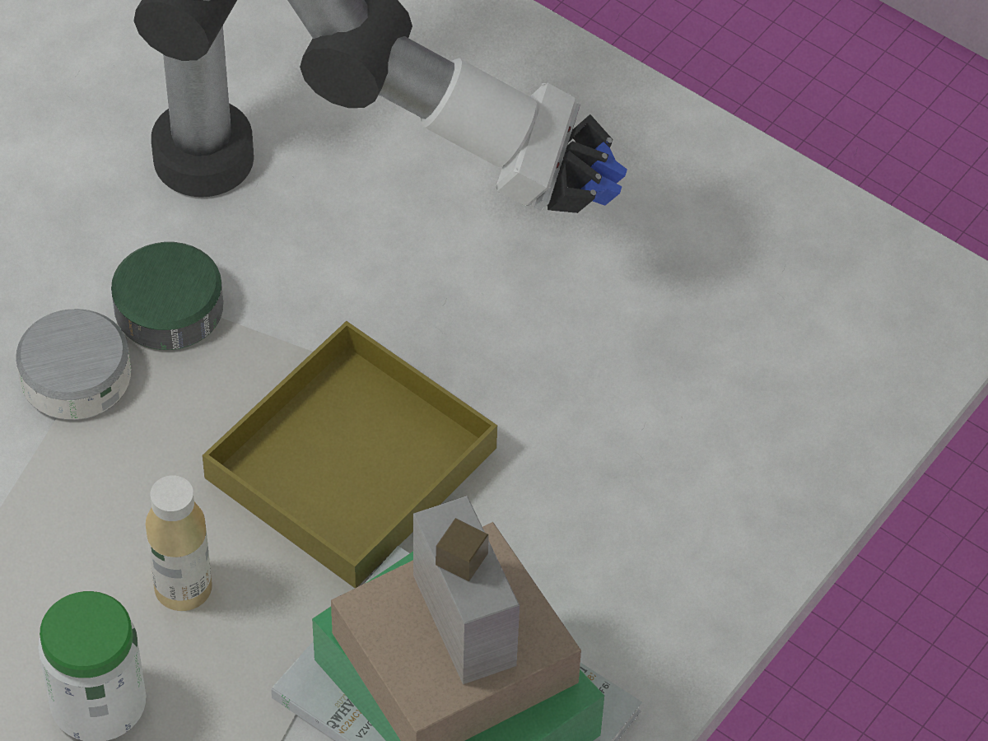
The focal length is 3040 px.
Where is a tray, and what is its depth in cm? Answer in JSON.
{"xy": [350, 453], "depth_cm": 229.2}
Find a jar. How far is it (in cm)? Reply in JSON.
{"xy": [91, 666], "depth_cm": 206.5}
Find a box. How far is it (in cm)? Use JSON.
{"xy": [424, 667], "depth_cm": 205.2}
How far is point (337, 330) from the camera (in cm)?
232.3
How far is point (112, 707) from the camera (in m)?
2.11
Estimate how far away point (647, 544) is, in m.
2.26
